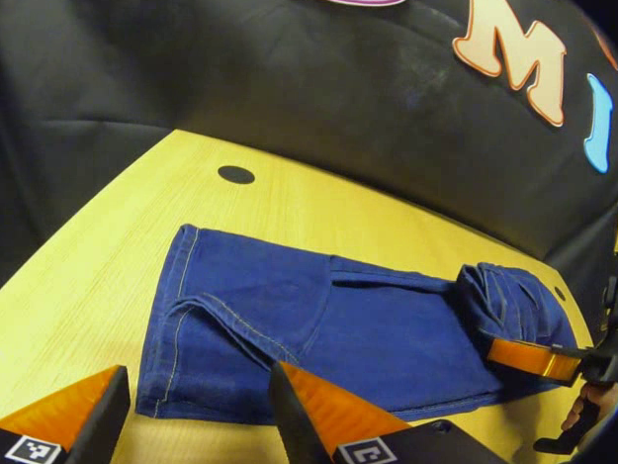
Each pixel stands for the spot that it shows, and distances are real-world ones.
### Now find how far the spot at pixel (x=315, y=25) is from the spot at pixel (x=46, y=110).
My estimate is 50.5 centimeters.

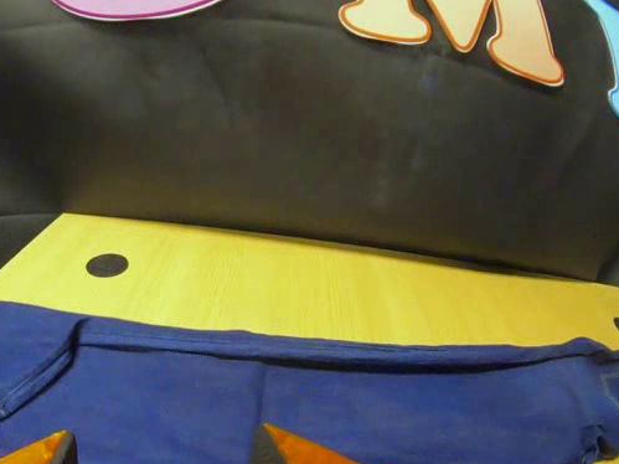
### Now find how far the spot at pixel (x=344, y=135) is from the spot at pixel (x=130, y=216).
My estimate is 33.1 centimeters.

